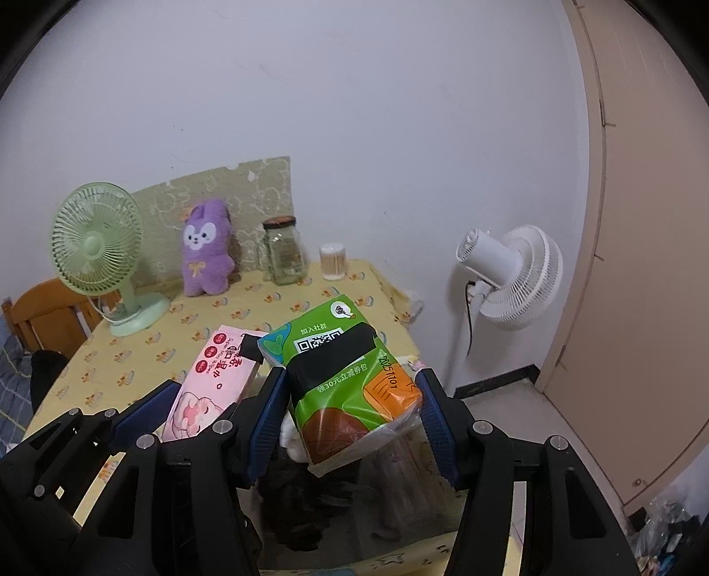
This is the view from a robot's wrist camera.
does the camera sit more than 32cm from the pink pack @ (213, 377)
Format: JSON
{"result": false}
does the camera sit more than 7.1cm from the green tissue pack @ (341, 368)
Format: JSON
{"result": true}
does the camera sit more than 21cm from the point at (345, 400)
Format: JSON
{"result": false}
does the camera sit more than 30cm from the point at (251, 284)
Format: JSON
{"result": true}
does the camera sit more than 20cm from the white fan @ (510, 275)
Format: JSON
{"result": true}
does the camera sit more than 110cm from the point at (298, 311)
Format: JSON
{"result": false}
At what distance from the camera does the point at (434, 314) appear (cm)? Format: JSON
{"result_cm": 85.0}
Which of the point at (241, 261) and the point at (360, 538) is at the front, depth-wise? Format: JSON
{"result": "point at (360, 538)"}
